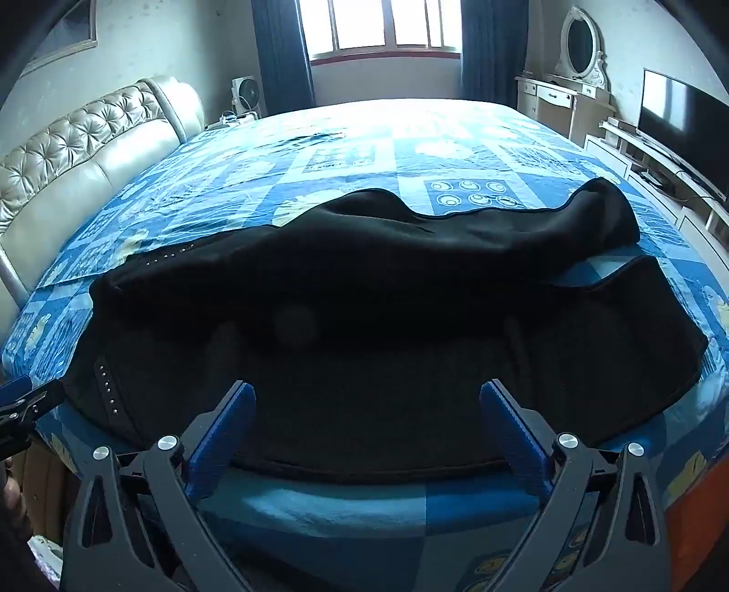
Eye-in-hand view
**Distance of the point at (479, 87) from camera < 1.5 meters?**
no

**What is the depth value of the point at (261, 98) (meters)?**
From the lens, the point at (261, 98) is about 2.146 meters away.

